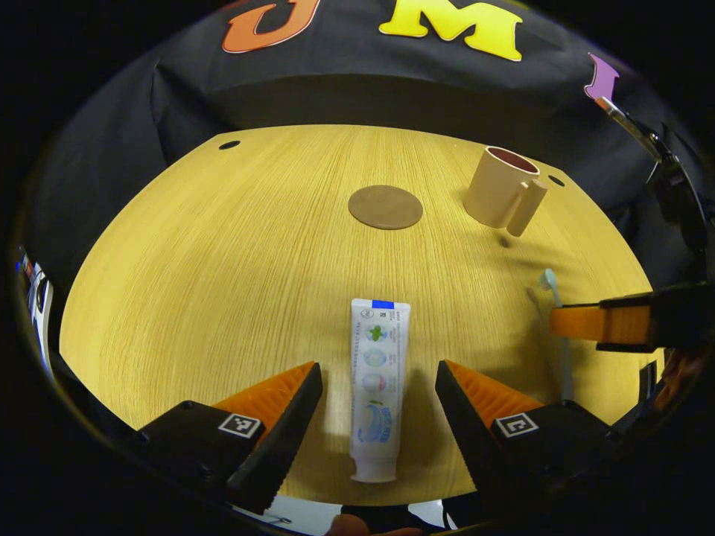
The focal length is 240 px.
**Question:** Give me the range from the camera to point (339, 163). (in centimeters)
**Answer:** 34.4 centimeters

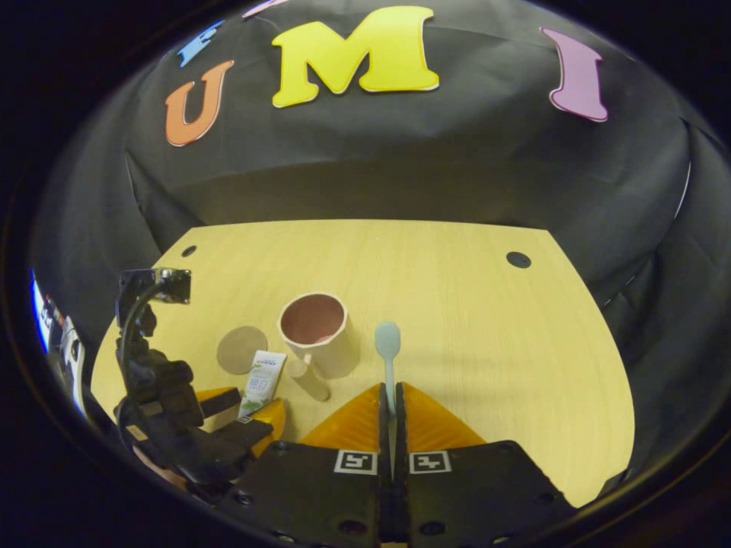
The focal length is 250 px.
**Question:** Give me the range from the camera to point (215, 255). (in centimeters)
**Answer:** 55.1 centimeters

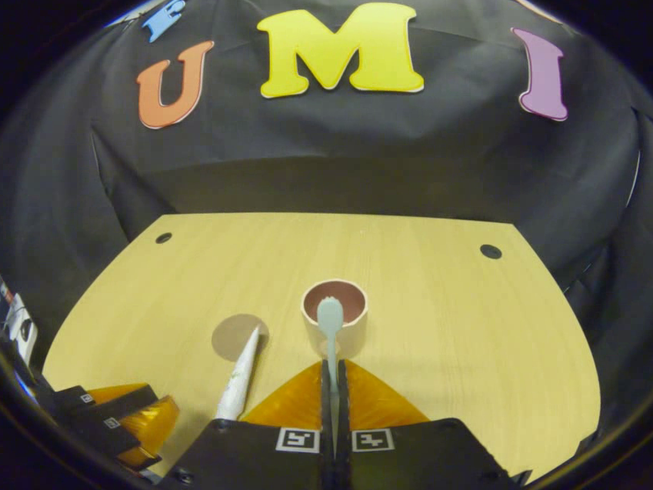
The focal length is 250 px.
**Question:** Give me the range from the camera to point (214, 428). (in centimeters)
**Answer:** 5.8 centimeters

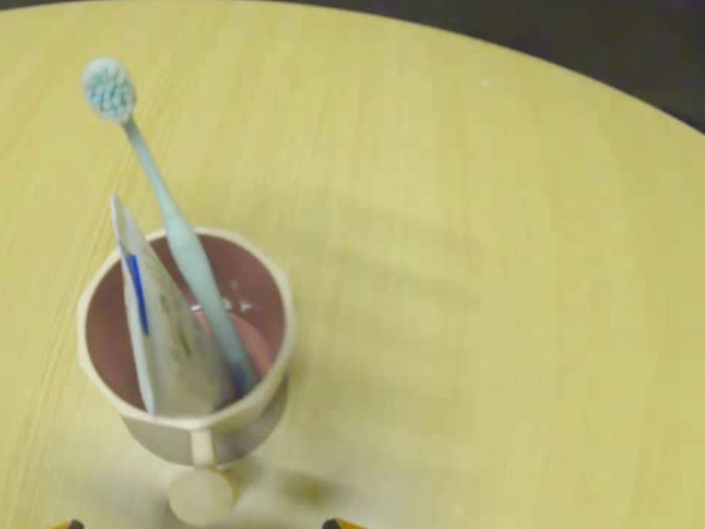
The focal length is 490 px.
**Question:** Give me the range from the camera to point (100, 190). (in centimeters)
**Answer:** 29.7 centimeters

